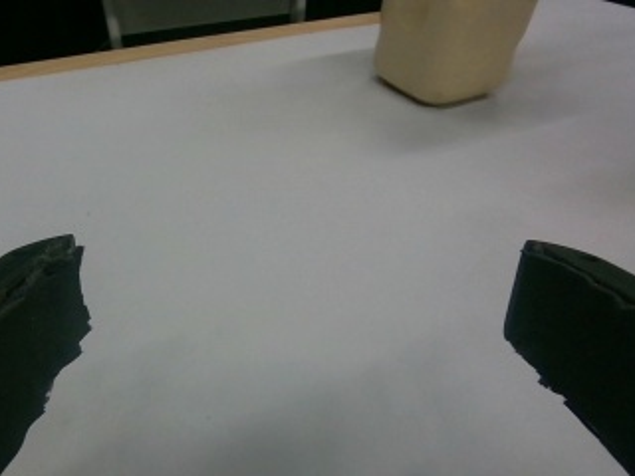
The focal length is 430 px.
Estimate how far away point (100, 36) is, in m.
1.55
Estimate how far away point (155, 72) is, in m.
0.37
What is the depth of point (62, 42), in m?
1.53
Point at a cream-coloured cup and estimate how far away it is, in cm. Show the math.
Position in the image: (447, 40)
Opposite edges: (376, 52), (512, 52)
Apparent span = 512 - 376 = 136 px
Real span ~ 9.6 cm
Depth = focal length * real span / apparent span = 430 * 9.6 / 136 = 30.4 cm
